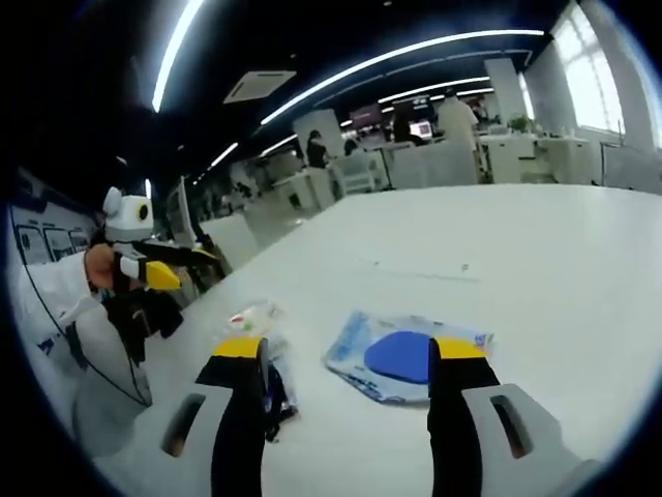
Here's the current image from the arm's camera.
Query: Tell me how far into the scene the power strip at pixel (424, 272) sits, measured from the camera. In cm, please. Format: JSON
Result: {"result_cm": 40.9}
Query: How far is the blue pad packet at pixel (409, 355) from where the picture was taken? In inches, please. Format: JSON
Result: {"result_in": 9.6}
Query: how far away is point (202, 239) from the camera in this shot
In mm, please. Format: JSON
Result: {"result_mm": 679}
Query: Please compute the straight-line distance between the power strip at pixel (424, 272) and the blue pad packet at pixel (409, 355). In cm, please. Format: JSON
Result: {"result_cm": 20.0}
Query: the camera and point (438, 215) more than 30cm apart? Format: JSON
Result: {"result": true}
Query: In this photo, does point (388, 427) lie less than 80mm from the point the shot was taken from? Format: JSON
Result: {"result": false}
